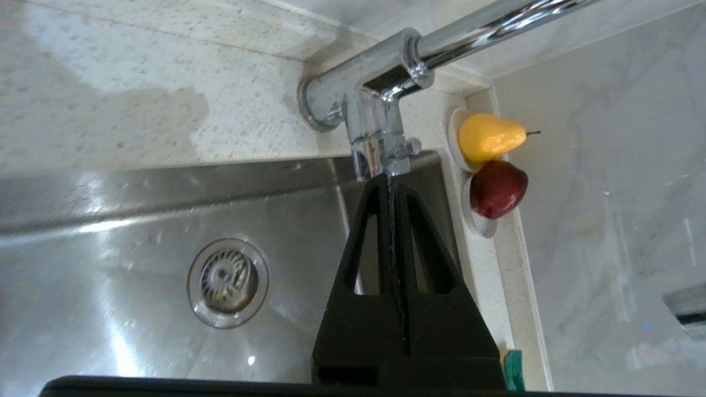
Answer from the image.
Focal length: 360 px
From the camera's viewpoint, the farther of pixel (532, 124) and pixel (265, 23) is pixel (532, 124).
The range from the camera to pixel (511, 77) is 58.0 cm.
The nearer to the camera, of pixel (560, 166) and pixel (235, 112), is pixel (235, 112).
